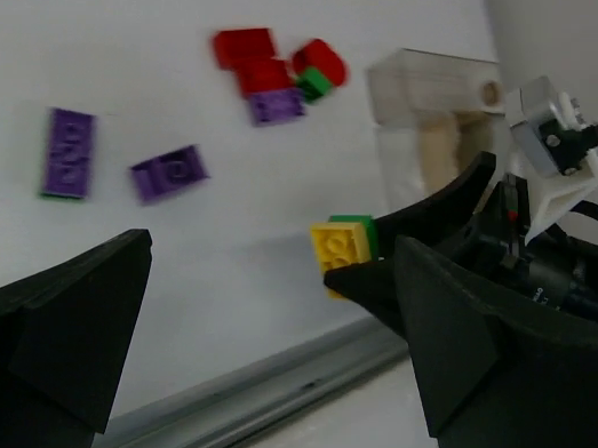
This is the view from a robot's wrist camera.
If columns are counted from the image's right edge, is the purple lego @ x=72, y=128's column number minus the green cube @ x=316, y=86's positive or negative? Positive
If the photo were cut along a vertical line running between the purple brick @ x=164, y=176 and the green cube @ x=316, y=86, which piece would hold the purple brick @ x=164, y=176, the right or left one? Left
Comparing closeness to the camera, which of these claims is accurate: the purple lego @ x=72, y=128 is nearer or the green cube @ x=316, y=86 is nearer? The purple lego is nearer
Slicing the image top to bottom at a point between the yellow lego @ x=339, y=242 and the purple lego @ x=72, y=128, would the purple lego @ x=72, y=128 be in the right or left half? Left
